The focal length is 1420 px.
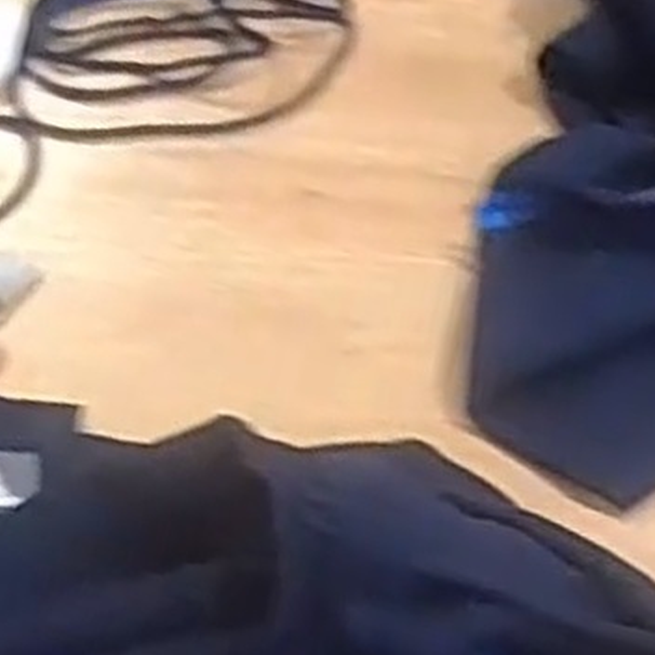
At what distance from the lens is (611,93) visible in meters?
0.647

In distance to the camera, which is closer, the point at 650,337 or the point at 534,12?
the point at 650,337

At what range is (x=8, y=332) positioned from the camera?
1.924 ft

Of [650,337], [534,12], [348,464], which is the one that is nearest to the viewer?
[348,464]

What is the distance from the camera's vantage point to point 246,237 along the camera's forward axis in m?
0.618

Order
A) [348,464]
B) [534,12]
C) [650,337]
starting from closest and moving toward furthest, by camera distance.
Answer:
[348,464]
[650,337]
[534,12]

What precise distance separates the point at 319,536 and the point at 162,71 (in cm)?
29.7

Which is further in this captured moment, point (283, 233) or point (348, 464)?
point (283, 233)

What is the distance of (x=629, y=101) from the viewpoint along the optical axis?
0.643 metres

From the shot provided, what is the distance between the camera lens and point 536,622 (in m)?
0.456

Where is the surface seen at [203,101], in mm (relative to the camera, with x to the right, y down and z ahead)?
(-57, -105, 652)

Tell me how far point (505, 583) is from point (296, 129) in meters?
0.260

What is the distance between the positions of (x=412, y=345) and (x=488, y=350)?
3.1 centimetres

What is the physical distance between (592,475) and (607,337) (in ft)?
0.186

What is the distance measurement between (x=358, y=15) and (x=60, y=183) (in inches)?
6.39

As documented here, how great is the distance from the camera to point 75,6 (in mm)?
665

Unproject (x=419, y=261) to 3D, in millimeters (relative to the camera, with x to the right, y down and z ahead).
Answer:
(39, -28, 608)

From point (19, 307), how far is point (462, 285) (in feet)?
0.612

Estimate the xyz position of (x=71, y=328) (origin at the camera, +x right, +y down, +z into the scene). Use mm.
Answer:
(-108, 0, 593)

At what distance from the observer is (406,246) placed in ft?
2.008

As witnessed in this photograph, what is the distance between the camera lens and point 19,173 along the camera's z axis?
62.9 cm

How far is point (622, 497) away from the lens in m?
0.561
